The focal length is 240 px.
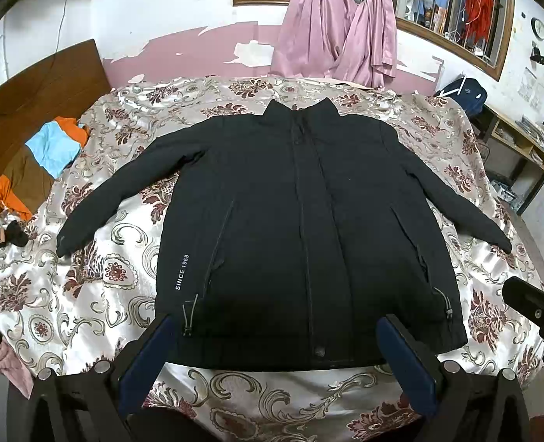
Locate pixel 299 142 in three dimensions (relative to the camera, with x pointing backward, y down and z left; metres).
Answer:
(-0.609, -0.209, -0.071)

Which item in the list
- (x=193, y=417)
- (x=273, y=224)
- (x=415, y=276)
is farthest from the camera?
(x=273, y=224)

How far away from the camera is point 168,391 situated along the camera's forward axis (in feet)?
0.87

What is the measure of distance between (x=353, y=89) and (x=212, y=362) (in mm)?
1282

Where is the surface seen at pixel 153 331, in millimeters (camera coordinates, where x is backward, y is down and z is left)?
(-84, 45, 51)

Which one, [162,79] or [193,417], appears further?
[162,79]

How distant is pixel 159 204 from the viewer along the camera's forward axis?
1.360ft

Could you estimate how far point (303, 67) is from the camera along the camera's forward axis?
1.14 m

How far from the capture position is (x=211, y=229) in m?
0.38

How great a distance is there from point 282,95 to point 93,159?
2.639ft

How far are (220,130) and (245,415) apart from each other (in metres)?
0.60

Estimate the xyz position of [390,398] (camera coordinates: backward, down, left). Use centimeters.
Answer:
(-25.9, 26.8, -18.5)

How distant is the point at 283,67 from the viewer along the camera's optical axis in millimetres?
1156

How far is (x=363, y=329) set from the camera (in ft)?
0.91

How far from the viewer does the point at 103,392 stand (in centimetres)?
4.6

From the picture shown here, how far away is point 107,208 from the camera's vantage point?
42.5cm

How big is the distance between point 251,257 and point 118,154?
2.277 feet

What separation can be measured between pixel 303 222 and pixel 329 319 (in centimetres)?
17.7

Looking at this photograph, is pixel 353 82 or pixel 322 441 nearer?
pixel 322 441

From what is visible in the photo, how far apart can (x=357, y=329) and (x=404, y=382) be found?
0.23 m

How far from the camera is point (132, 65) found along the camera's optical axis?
1088 millimetres

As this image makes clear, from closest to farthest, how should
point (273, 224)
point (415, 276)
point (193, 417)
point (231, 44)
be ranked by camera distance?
point (193, 417) → point (415, 276) → point (273, 224) → point (231, 44)

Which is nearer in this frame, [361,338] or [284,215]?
[361,338]
